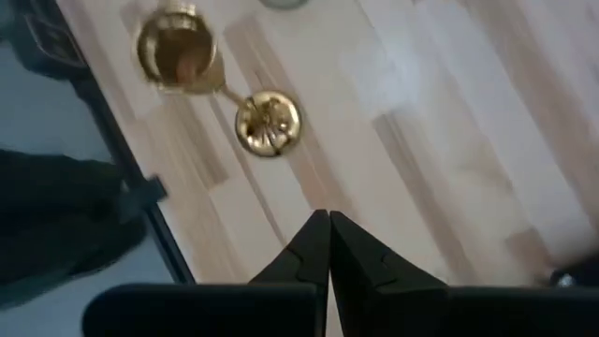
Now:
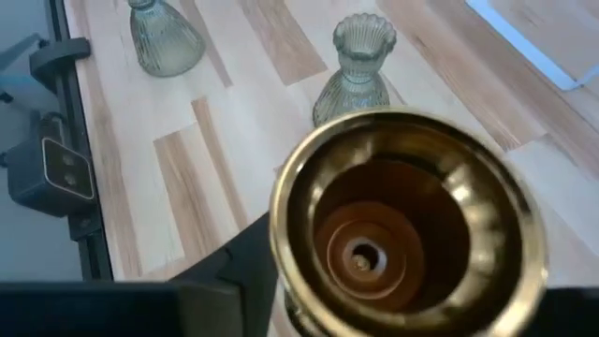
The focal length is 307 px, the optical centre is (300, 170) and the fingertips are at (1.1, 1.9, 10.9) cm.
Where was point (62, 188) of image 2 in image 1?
[57, 58]
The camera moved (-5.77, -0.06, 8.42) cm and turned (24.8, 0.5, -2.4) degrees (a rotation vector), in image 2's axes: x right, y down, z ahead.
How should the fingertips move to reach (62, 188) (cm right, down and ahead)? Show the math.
Same point in image 1: (57, 58)
Lens distortion: small
With the camera's turn undone = (57, 58) rotated by (-24.8, -0.5, 2.4) degrees = (70, 186)
Parallax in x = 70 − 62 = 8 px, too small to triangulate
Estimated depth ≈ 21.3 cm
Right of the camera ≈ -16.8 cm
Down from the camera ≈ 1.3 cm
From the fingertips = (right, down, depth) − fingertips = (-16.8, 1.3, 21.3) − (1.1, 1.9, 10.9) = (-17.9, -0.6, 10.4) cm
Would the fingertips close on that exact spot? no
